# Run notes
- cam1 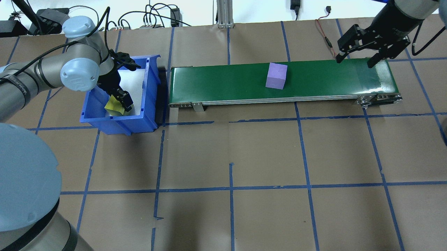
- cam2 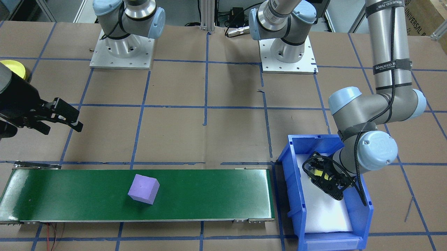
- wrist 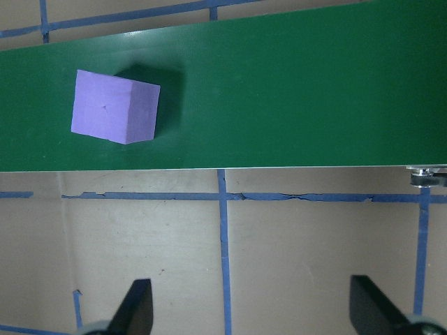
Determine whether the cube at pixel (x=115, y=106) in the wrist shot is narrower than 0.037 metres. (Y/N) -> N
